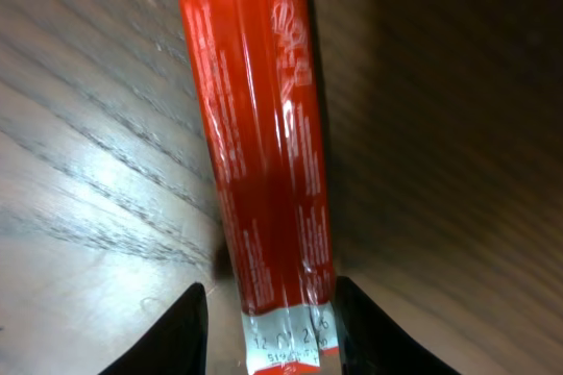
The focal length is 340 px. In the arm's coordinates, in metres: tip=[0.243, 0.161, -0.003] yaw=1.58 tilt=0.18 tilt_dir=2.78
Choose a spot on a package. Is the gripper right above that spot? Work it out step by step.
Package: pixel (248, 34)
Where the gripper would land: (261, 307)
Error right in the image ≈ -0.003 m
Error up in the image ≈ 0.072 m
Image right, in the arm's axes = (cos(yaw), sin(yaw)) = (cos(1.58), sin(1.58)) = (-0.009, 1.000)
Image up, in the arm's axes = (-sin(yaw), cos(yaw)) = (-1.000, -0.009)
Move = error right · image right + error up · image up = -0.003 · (-0.009, 1.000) + 0.072 · (-1.000, -0.009) = (-0.072, -0.004) m
Target = tip + move = (0.243, 0.161) + (-0.072, -0.004) = (0.171, 0.157) m
Distance to move = √((-0.072)² + (-0.004)²) = 0.072 m
Lined up (within 0.02 m)? 0.072 ≥ 0.02, so no
